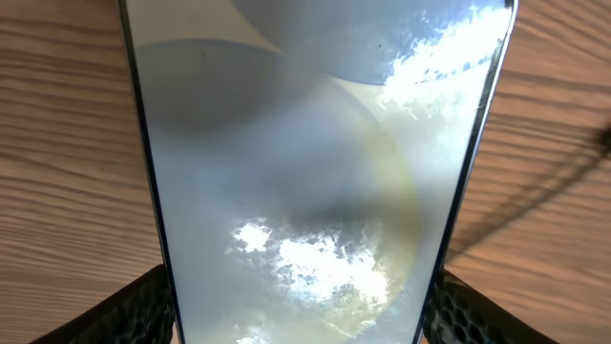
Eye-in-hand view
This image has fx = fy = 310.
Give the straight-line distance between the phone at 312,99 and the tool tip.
5.7 cm
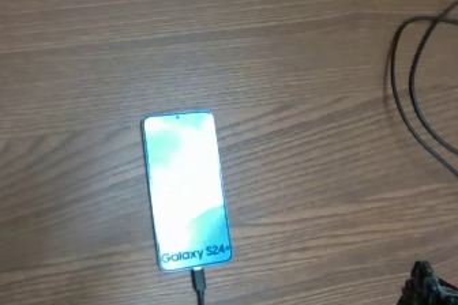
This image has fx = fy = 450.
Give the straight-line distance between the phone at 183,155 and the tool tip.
36.4 cm
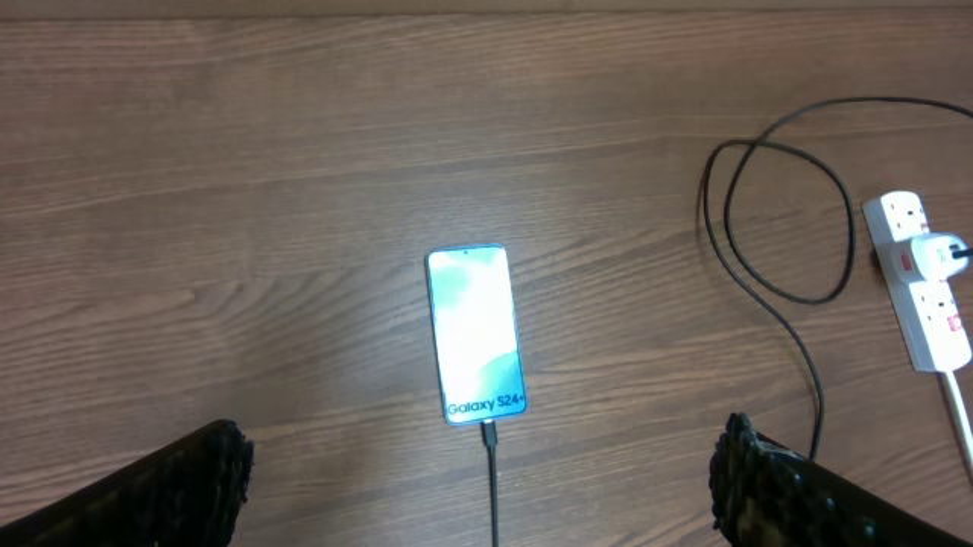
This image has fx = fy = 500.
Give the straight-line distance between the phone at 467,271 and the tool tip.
36.9 cm
